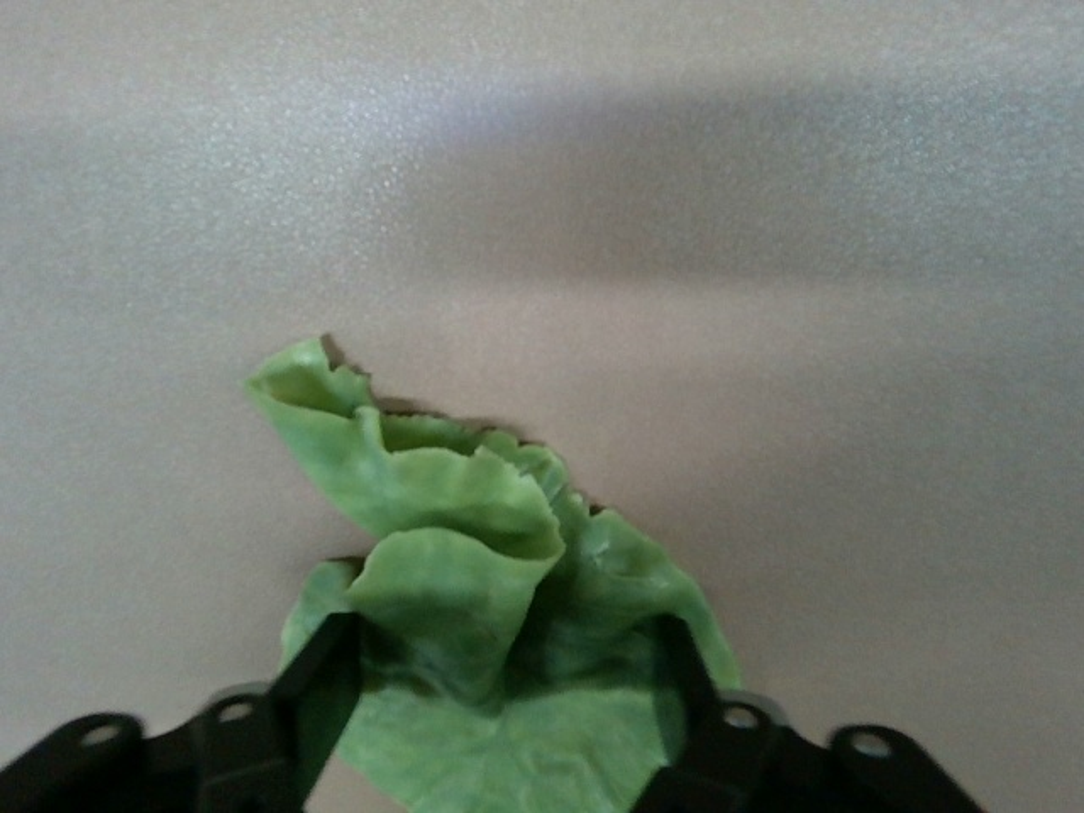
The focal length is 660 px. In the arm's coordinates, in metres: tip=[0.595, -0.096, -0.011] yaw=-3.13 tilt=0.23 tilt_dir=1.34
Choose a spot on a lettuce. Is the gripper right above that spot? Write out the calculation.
Lettuce: at (492, 627)
Where the gripper would land: (506, 661)
Gap right in the picture ≈ 0.001 m
Gap up in the picture ≈ 0.029 m
Picture right, in the arm's axes = (cos(yaw), sin(yaw)) = (cos(-3.13), sin(-3.13)) = (-1.000, -0.012)
Picture up, in the arm's axes = (-sin(yaw), cos(yaw)) = (0.012, -1.000)
Move = gap right × picture right + gap up × picture up = 0.001 × (-1.000, -0.012) + 0.029 × (0.012, -1.000) = (-0.001, -0.029) m
New position = tip + move = (0.595, -0.096) + (-0.001, -0.029) = (0.594, -0.125) m
Length of the move = √((-0.001)² + (-0.029)²) = 0.029 m
Lined up (within 0.02 m)? 0.029 ≥ 0.02, so no
